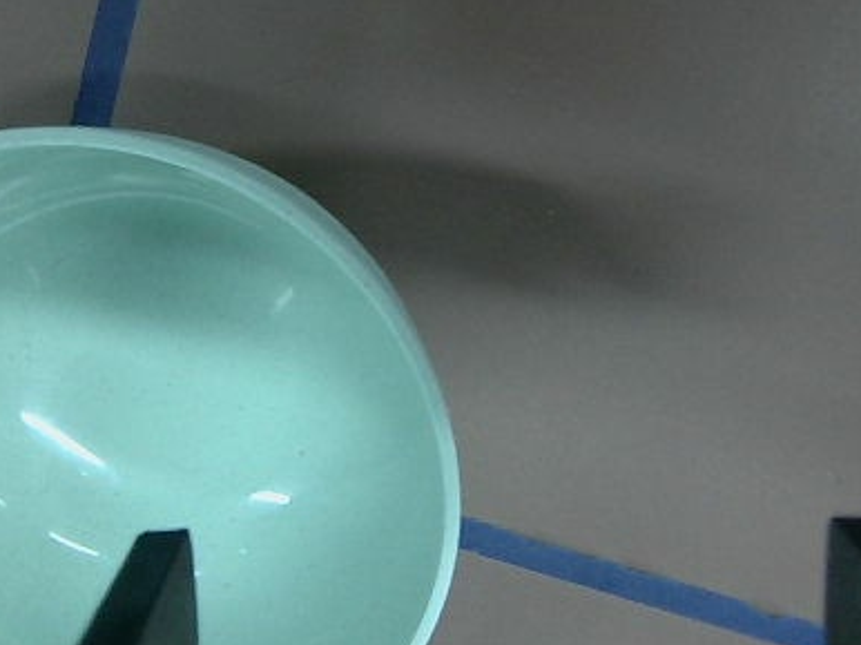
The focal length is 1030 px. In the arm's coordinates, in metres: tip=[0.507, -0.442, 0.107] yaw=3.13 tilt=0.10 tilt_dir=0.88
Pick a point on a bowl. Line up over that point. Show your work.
Bowl: at (47, 344)
Spot straight below the gripper: (500, 321)
Gap right in the image ≈ -0.113 m
Gap up in the image ≈ -0.001 m
Image right, in the arm's axes = (cos(yaw), sin(yaw)) = (cos(3.13), sin(3.13)) = (-1.000, 0.012)
Image up, in the arm's axes = (-sin(yaw), cos(yaw)) = (-0.012, -1.000)
Move = gap right · image right + gap up · image up = -0.113 · (-1.000, 0.012) + (-0.001) · (-0.012, -1.000) = (0.113, 0.000) m
Target = tip + move = (0.507, -0.442) + (0.113, 0.000) = (0.620, -0.442) m
Distance to move = √(0.113² + 0.000²) = 0.113 m
Lined up before the move (within 0.02 m)? 0.113 ≥ 0.02, so no
